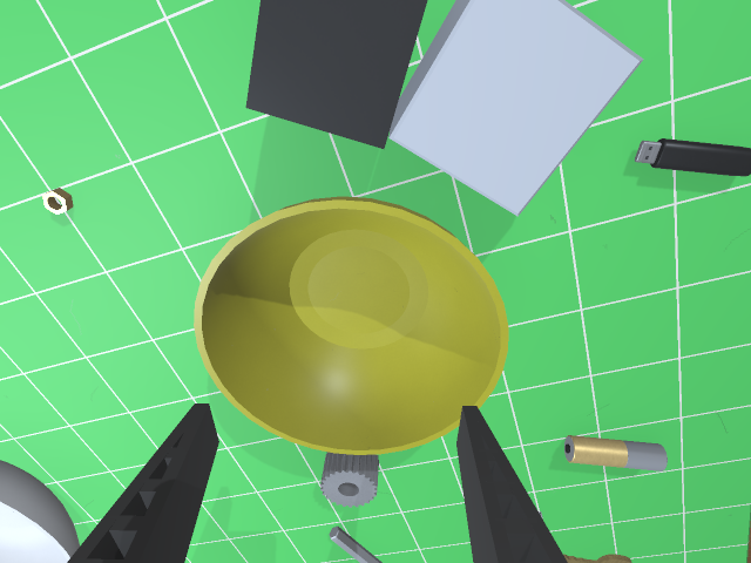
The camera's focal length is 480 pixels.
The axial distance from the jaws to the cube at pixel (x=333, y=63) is 2.3 in.
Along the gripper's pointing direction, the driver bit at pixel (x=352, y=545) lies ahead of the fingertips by 3.0 in.
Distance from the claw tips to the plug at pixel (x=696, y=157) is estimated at 6.5 in.
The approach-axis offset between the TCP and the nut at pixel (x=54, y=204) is 4.1 in.
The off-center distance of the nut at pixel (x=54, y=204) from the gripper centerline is 5.1 in left.
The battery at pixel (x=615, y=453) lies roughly 7.5 in from the fingertips.
